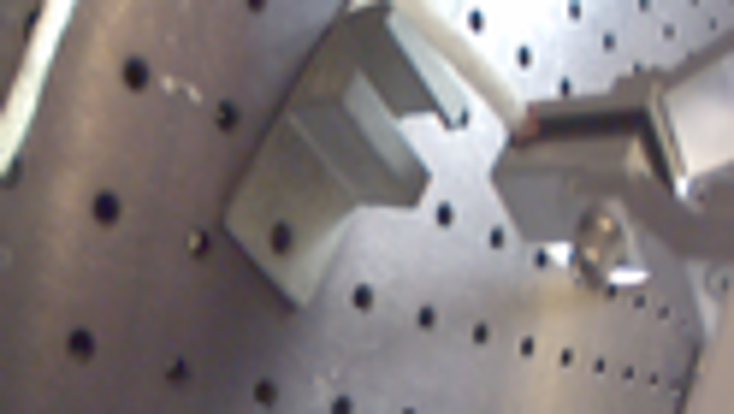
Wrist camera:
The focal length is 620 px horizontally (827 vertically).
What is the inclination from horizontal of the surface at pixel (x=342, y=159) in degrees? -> 89°
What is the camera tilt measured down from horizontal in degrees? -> 55°
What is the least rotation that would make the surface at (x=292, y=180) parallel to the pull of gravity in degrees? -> 89°
